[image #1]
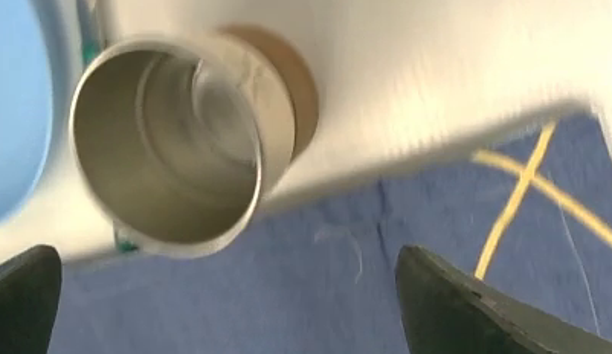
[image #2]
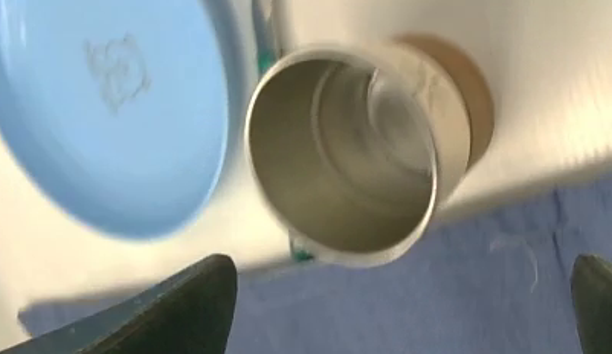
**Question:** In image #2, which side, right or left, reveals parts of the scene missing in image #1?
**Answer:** left

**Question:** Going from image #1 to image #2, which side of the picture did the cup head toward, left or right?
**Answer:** right

